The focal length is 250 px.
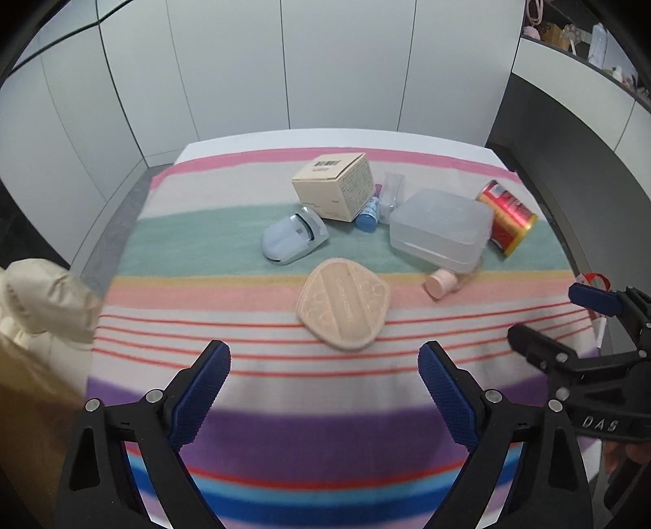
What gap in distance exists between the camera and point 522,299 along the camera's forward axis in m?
0.188

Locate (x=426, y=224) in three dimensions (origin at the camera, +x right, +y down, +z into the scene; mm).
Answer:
(80, -40, 180)

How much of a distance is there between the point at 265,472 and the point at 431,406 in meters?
0.122

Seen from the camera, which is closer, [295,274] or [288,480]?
[288,480]

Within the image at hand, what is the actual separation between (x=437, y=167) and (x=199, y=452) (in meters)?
0.394

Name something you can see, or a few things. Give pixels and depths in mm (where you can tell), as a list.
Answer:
- red can (507, 215): 184 mm
- pale blue clip-like case (291, 238): 203 mm
- cream padded chair (41, 301)
- clear plastic box (442, 228)
- striped cloth (326, 423): 143 mm
- cream carton (336, 185): 183 mm

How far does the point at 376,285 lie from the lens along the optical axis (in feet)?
0.580

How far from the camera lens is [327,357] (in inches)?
6.59

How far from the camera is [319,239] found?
205 millimetres

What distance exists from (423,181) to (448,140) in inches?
6.17

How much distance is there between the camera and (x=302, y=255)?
0.683 ft

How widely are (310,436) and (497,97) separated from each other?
4.030 ft

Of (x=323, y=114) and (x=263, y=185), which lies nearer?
(x=263, y=185)

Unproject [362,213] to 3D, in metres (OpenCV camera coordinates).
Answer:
(0.034, -0.055, 0.214)

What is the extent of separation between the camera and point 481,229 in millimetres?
170

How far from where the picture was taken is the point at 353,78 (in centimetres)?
73.3

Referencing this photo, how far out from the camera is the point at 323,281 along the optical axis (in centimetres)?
18.1

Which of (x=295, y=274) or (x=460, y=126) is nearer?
(x=295, y=274)
